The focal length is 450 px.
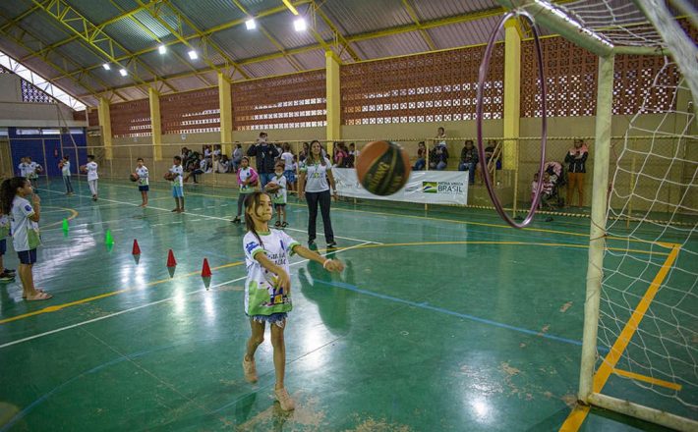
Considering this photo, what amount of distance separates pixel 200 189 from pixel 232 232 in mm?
12840

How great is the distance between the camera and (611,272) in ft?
24.5

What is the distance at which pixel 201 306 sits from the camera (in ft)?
20.4

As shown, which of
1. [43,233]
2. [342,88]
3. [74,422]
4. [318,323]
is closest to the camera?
[74,422]

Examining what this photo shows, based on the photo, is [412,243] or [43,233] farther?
[43,233]

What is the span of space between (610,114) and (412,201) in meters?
11.5

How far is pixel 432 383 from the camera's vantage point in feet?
13.5

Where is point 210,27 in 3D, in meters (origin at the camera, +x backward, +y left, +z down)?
(-22.27, 6.82, -9.35)

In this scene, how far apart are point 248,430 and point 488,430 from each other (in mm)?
1839

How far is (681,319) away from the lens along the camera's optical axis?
215 inches

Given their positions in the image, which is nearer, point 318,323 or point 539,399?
point 539,399

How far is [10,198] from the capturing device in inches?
251

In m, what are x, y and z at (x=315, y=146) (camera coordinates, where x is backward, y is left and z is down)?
(-8.69, 0.65, -1.34)

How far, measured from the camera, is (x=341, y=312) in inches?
232

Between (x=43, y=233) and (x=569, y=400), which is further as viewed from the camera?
(x=43, y=233)

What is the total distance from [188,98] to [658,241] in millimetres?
26780

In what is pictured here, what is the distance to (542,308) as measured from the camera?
5930mm

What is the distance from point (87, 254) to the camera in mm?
9414

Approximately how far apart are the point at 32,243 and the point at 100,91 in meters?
33.4

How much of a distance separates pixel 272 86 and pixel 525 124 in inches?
535

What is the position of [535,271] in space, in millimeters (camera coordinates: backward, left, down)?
(-7648, -3160, 942)

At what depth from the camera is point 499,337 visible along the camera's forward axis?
16.6ft

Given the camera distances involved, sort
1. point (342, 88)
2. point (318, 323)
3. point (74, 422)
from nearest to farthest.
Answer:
point (74, 422) < point (318, 323) < point (342, 88)
